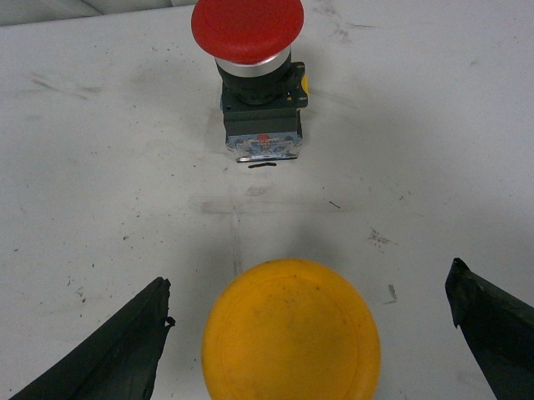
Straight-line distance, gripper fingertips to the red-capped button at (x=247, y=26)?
Around 3 inches.
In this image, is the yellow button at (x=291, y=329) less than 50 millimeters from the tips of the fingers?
Yes.
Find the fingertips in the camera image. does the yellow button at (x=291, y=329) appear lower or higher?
Lower.
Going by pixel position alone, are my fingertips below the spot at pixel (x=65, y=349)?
No.
